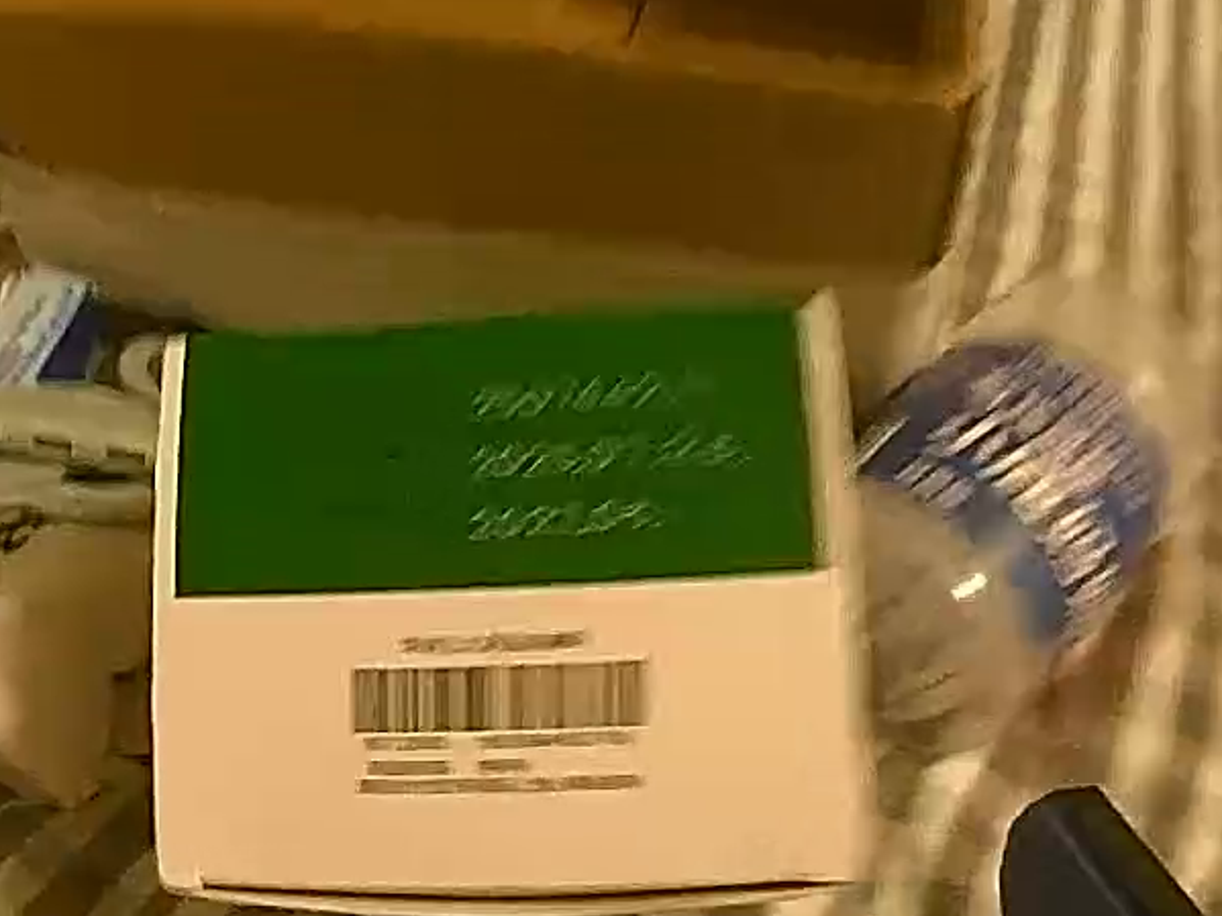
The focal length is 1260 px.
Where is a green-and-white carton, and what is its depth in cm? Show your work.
Pixel: (504, 623)
Opposite edges: (153, 634), (860, 593)
Size in pixels = √((860 - 153)² + (634 - 593)²) = 708 px
Real size ≈ 8.8 cm
Depth = focal length · real size / size in pixels = 1260 · 8.8 / 708 = 15.7 cm
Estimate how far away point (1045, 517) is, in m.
0.20
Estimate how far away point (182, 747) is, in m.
0.15
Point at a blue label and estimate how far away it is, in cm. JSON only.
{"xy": [1014, 500], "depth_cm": 20.4}
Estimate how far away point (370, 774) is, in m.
0.15
